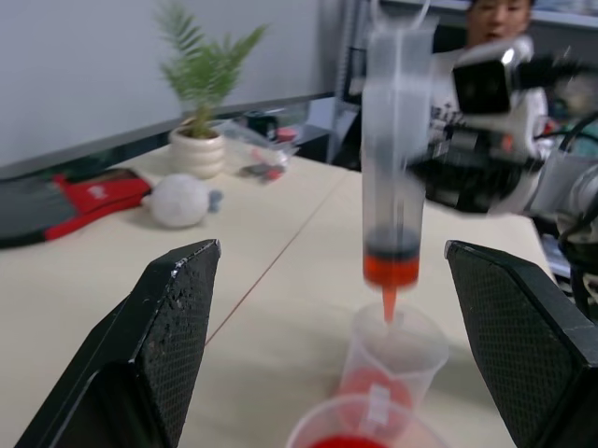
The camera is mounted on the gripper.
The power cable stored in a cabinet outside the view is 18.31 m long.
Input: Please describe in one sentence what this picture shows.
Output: Between two black gripper fingers, a clear syringe-like tube containing red liquid is held over a translucent cup on a pale table, with another cup of red liquid in front and a potted plant, robotic equipment and a person in the background.
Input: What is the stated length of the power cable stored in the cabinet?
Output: 18.31 m
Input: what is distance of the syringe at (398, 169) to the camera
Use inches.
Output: 8.1 inches
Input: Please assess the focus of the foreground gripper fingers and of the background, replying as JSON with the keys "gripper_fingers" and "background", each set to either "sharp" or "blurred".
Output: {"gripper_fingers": "sharp", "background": "blurred"}
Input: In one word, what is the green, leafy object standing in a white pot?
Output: Plant
